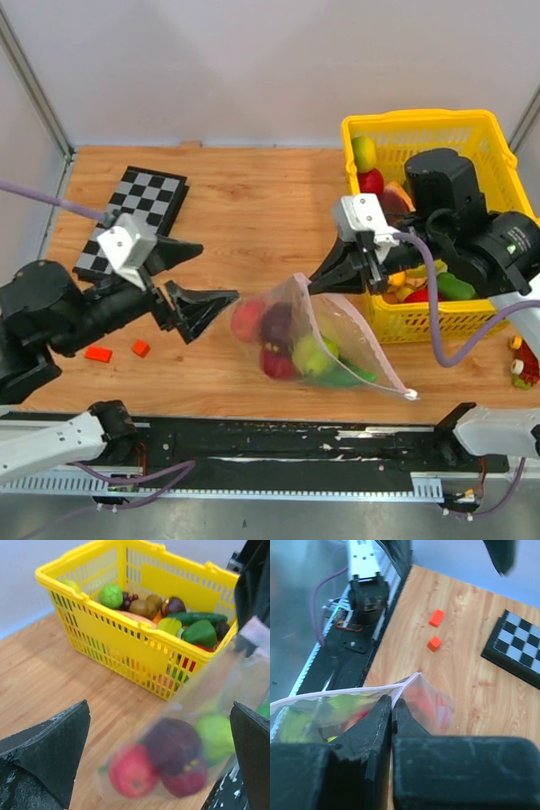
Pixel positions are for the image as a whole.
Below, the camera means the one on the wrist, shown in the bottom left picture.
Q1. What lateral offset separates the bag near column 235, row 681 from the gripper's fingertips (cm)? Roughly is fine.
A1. right: 7 cm

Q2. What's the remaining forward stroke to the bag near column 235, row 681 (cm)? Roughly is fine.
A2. roughly 5 cm

